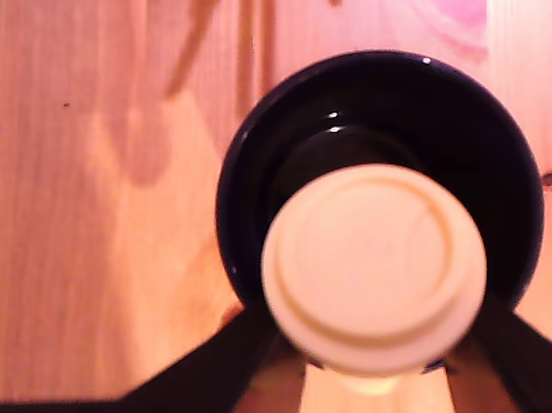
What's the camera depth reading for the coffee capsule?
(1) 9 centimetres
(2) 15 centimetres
(1)
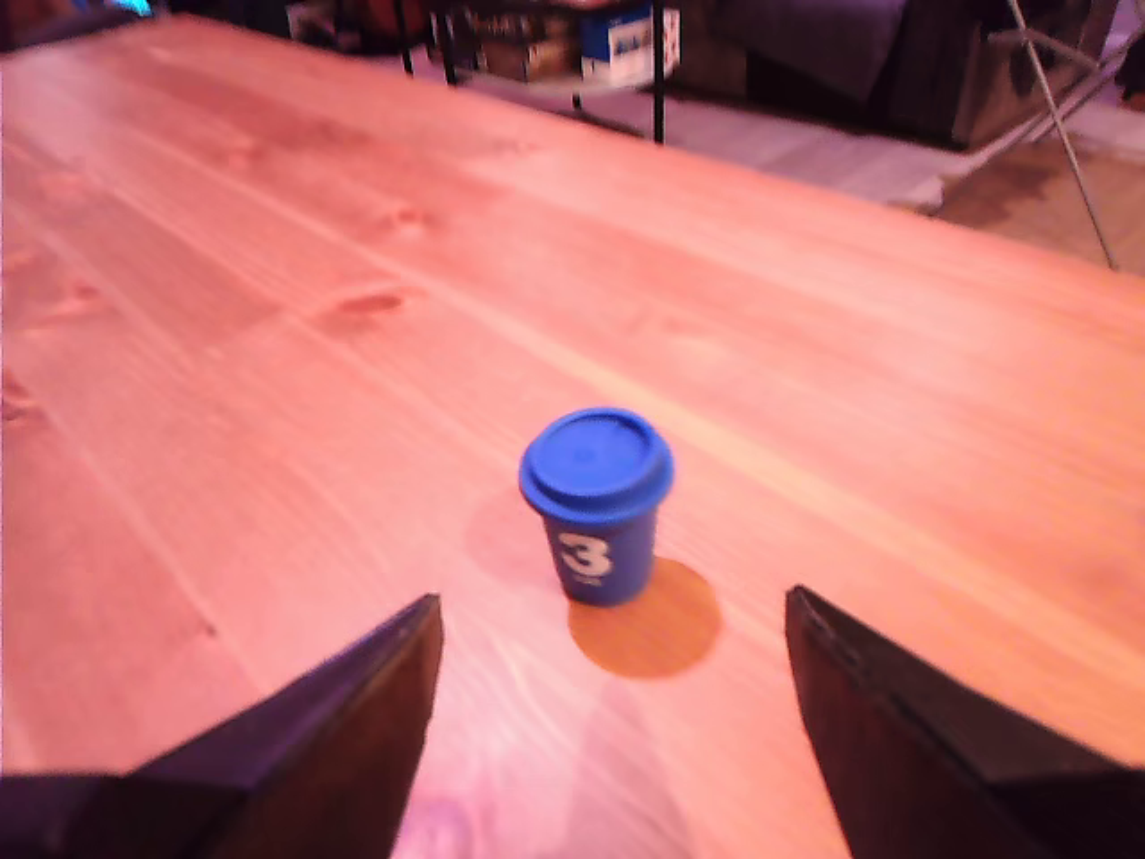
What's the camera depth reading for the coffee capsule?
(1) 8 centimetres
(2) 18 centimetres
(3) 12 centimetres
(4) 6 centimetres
(2)
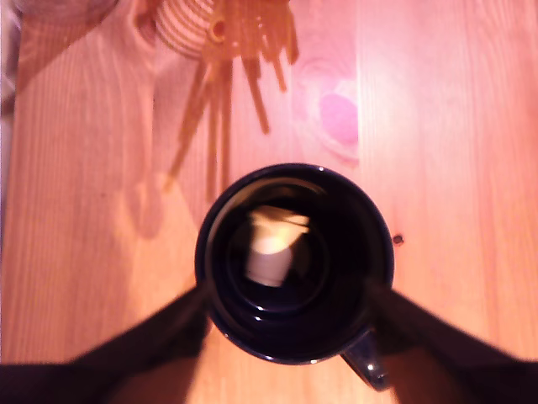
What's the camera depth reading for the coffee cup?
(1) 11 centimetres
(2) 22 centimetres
(2)
